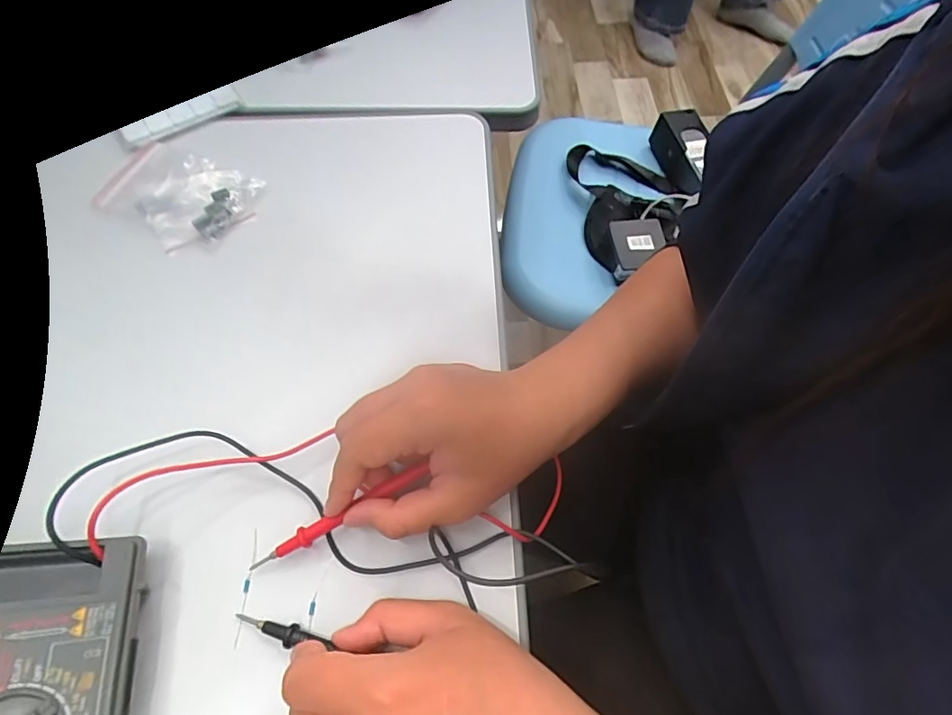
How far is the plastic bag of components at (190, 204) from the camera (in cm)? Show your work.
Edge pixels: (117, 171), (246, 221)
Physical span ≈ 10.2 cm
Apparent span = √((246 - 117)² + (221 - 171)²) = 138 px
Focal length ≈ 520 px
Distance from the camera = focal length · physical span / apparent span = 520 · 10.2 / 138 = 38.4 cm
